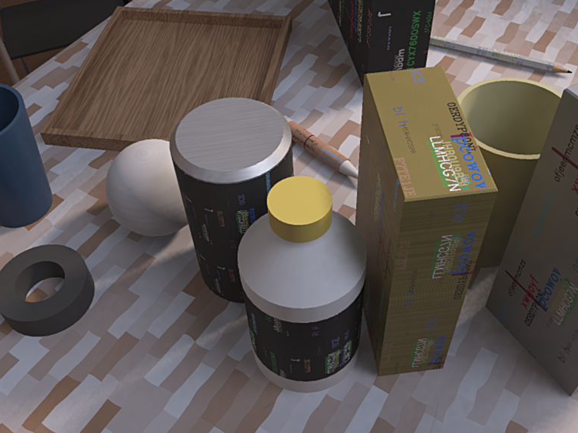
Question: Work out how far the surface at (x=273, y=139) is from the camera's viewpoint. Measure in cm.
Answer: That's 33.4 cm.

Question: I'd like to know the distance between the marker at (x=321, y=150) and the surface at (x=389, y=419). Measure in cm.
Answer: That's roughly 21.0 cm.

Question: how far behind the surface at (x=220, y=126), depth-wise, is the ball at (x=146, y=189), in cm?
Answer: 6.1 cm.

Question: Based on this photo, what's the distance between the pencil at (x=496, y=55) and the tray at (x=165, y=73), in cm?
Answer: I'd say 29.4 cm.

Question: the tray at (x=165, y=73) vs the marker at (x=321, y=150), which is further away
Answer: It would be the tray.

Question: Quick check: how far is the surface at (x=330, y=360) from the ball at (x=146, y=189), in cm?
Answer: Close to 15.9 cm.

